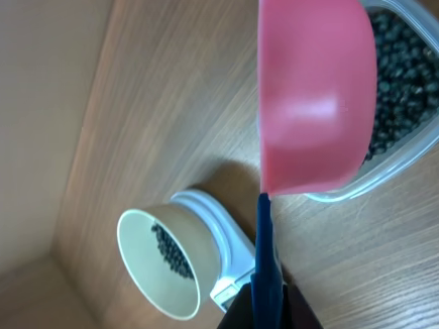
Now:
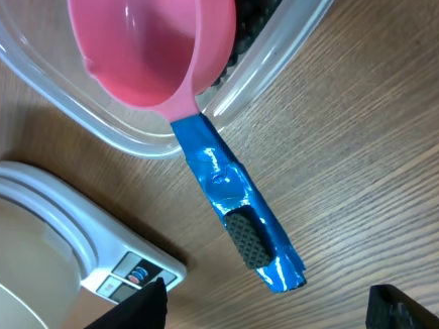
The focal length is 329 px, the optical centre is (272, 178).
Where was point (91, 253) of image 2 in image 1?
[229, 263]
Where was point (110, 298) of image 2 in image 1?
[222, 305]
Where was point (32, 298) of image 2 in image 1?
[200, 278]
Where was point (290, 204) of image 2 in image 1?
[383, 254]
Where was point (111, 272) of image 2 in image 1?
[234, 282]
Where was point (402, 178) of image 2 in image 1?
out of view
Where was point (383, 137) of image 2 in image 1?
out of view
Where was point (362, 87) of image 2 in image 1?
out of view
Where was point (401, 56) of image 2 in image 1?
out of view
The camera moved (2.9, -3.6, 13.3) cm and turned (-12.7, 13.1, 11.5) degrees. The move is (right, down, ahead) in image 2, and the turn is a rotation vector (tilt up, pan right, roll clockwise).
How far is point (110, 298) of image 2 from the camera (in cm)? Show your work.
In image 1: (222, 305)
Lens distortion: small
Without the rotation = (222, 305) rotated by (12.7, -13.1, -11.5) degrees = (167, 246)
Parallax in x = 167 - 110 = 57 px
Pixels from centre = 167 - 272 = -105 px
Depth = (focal length * move right - pixels from centre * move ahead) / parallax = (329 * 2.9 - (-105) * 13.3) / 57 = (954.1 - (-1396.5)) / 57 = 2350.6 / 57 = 41.2 cm
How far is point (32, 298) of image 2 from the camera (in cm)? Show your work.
In image 1: (200, 278)
Lens distortion: small
Without the rotation = (200, 278) rotated by (12.7, -13.1, -11.5) degrees = (137, 227)
Parallax in x = 137 - 32 = 105 px
Pixels from centre = 137 - 272 = -135 px
Depth = (focal length * move right - pixels from centre * move ahead) / parallax = (329 * 2.9 - (-135) * 13.3) / 105 = (954.1 - (-1795.5)) / 105 = 2749.6 / 105 = 26.2 cm
